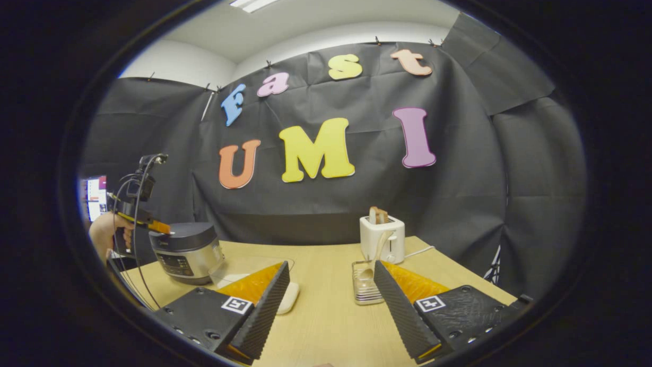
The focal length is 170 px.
distance camera to pixel (295, 110) (cm): 85.7
pixel (472, 235) depth beyond pixel (219, 300) (cm): 48.4
distance camera to pixel (328, 83) (cm): 82.3
